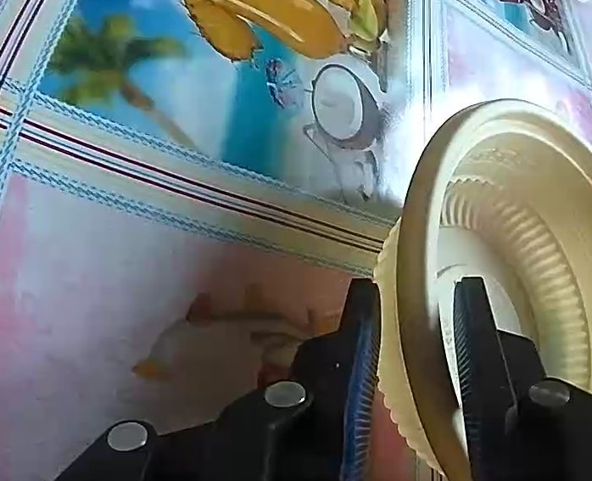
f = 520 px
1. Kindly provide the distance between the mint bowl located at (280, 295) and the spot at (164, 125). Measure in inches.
no mint bowl in this image
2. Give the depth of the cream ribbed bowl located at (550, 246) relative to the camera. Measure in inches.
7.4
